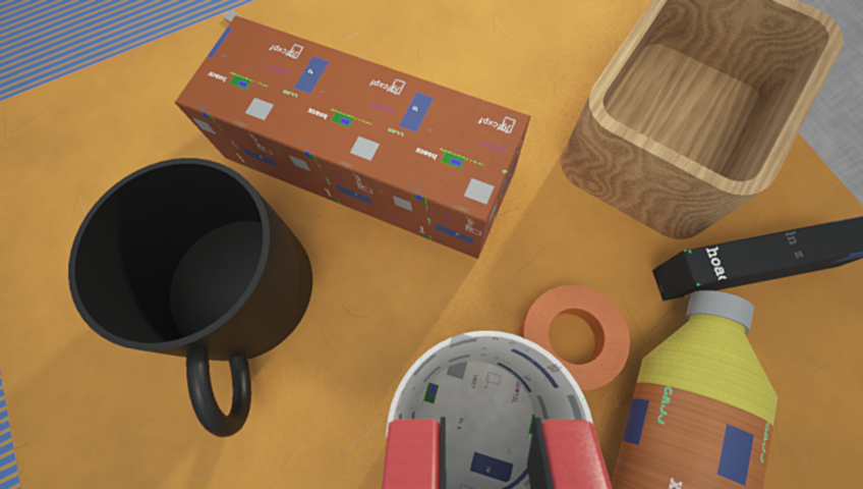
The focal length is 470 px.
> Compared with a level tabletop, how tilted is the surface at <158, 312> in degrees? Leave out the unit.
88
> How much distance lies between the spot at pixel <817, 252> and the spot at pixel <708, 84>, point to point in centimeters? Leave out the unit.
14.1
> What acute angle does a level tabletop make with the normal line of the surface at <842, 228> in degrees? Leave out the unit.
90
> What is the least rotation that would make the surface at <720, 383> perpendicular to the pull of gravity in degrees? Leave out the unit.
14
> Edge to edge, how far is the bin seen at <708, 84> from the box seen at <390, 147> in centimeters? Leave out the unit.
3.2
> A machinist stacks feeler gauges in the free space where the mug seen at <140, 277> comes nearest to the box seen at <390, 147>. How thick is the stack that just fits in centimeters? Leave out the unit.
2.8
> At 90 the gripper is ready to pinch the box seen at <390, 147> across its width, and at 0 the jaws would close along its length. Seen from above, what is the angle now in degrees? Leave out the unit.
23
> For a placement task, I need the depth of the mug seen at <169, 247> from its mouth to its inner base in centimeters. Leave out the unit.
7.8
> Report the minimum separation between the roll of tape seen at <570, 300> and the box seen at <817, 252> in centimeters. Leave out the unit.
3.5
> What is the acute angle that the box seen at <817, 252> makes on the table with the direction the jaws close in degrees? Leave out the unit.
11
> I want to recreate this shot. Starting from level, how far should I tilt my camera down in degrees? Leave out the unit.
71
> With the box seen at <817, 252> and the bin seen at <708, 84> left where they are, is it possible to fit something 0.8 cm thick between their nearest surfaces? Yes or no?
yes
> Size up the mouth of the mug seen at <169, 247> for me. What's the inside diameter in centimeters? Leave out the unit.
9.1
